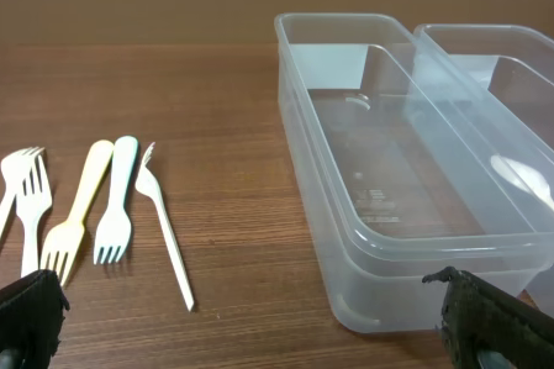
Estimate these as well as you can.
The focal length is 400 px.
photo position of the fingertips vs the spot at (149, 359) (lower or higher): Higher.
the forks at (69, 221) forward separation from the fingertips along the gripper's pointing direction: 18.3 centimeters.
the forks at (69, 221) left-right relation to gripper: Left.
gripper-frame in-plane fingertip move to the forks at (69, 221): Left: 14.4 centimeters, down: 11.6 centimeters.
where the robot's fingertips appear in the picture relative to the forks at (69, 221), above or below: Below.
